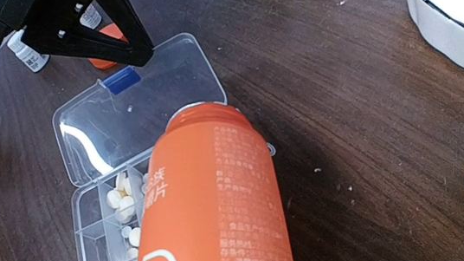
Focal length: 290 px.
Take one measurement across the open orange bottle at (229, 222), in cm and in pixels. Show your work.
True size ~ 4.5 cm
Edges: (142, 222), (286, 222)
Size in the image = 286 - 142 = 144 px
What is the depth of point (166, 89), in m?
0.217
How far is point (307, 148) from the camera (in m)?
0.166
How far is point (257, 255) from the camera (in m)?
0.071
